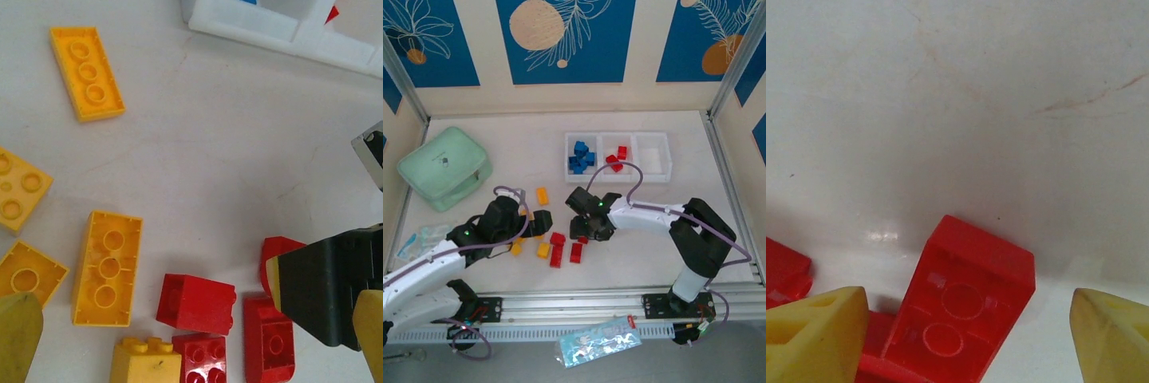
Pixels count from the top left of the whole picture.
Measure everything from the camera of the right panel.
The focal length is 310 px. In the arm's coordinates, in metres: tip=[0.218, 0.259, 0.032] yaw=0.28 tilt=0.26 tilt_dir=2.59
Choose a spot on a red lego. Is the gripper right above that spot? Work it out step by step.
Red lego: at (963, 307)
Spot straight below the gripper: (969, 303)
Offset right in the picture ≈ -0.001 m
Offset up in the picture ≈ 0.001 m
Picture right, in the arm's axes = (cos(yaw), sin(yaw)) = (cos(0.28), sin(0.28)) = (0.961, 0.276)
Picture up, in the arm's axes = (-sin(yaw), cos(yaw)) = (-0.276, 0.961)
Move = offset right × picture right + offset up × picture up = -0.001 × (0.961, 0.276) + 0.001 × (-0.276, 0.961) = (-0.001, 0.001) m
Goal = tip + move = (0.218, 0.259) + (-0.001, 0.001) = (0.217, 0.260) m
Length of the move = √((-0.001)² + 0.001²) = 0.001 m
Lined up (within 0.02 m)? 0.001 < 0.02, so yes
